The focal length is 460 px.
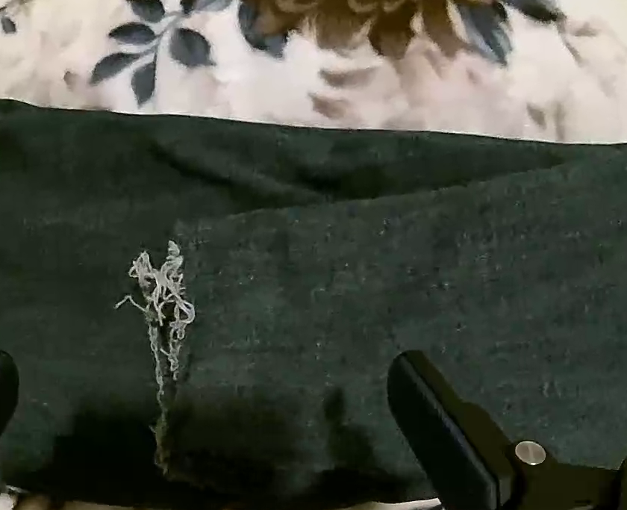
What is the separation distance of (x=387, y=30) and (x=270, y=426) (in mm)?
199

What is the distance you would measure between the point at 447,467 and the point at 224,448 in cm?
12.4

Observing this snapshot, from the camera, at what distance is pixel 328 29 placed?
21.8 cm

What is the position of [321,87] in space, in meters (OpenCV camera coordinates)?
(0.006, -0.081, 0.214)

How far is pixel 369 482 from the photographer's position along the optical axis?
0.607 feet

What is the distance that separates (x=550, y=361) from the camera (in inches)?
6.89

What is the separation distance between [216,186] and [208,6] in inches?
4.30

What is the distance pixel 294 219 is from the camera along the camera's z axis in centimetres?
19.4

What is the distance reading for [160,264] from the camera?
0.643ft

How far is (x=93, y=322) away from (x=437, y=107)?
196mm

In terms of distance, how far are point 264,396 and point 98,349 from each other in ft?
0.270

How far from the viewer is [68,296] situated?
0.198m

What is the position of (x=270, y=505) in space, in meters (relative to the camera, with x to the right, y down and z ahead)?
(-0.014, 0.120, 0.195)

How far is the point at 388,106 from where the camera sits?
21.2 cm

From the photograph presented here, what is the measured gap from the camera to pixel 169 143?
0.660 ft

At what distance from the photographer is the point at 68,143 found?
7.92 inches

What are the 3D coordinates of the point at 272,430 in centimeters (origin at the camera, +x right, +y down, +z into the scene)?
(-1.5, 7.5, 18.6)

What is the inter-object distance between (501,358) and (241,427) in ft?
0.373
